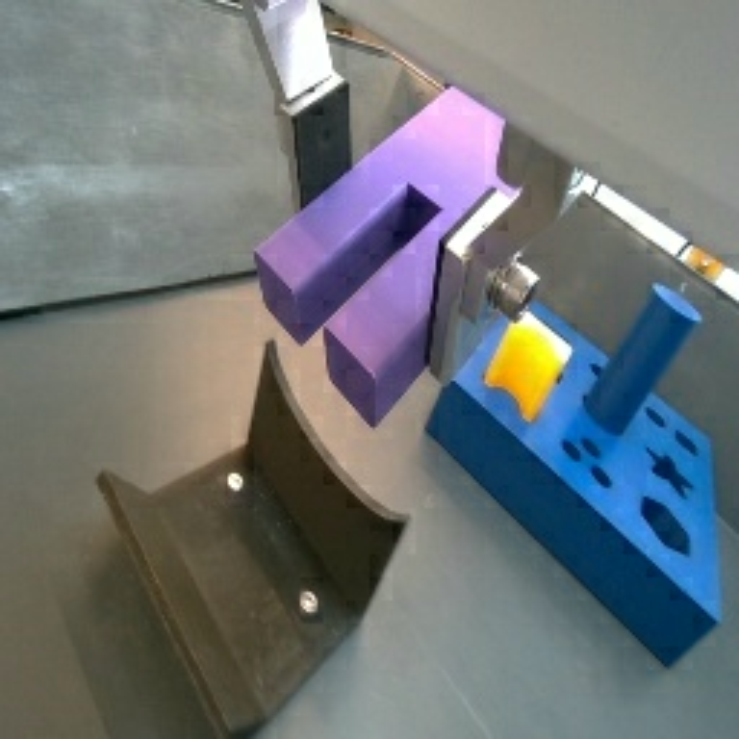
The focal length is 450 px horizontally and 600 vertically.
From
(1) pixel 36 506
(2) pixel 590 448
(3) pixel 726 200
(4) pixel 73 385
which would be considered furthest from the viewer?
(2) pixel 590 448

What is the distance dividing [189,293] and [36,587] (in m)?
0.228

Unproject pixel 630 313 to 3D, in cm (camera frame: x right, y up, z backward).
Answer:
(32.1, 5.1, -53.3)

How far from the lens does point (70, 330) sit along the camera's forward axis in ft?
1.091

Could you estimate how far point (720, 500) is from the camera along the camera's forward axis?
1.599 feet

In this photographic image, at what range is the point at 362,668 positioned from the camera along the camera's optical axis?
0.838 ft

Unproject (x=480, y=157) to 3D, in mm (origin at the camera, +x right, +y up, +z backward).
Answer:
(42, 56, -157)

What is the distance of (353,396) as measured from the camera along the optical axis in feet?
0.440

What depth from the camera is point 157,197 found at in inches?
15.51

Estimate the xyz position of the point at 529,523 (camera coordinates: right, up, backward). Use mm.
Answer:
(139, -95, -370)

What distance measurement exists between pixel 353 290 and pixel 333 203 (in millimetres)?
23

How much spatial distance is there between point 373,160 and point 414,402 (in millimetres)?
280

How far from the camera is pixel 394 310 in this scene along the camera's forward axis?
0.423 ft

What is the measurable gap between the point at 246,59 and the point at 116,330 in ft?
0.878

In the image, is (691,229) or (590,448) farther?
(590,448)

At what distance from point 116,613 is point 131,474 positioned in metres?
0.070

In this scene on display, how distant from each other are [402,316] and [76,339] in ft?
0.986

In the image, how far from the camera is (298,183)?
0.498ft

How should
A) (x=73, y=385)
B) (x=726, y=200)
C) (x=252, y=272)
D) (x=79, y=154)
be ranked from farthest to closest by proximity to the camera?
(x=252, y=272) → (x=79, y=154) → (x=73, y=385) → (x=726, y=200)

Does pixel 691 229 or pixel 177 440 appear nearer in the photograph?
pixel 691 229

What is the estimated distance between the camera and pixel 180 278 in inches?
15.87

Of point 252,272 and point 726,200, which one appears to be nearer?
point 726,200

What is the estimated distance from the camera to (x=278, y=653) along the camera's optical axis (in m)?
0.238
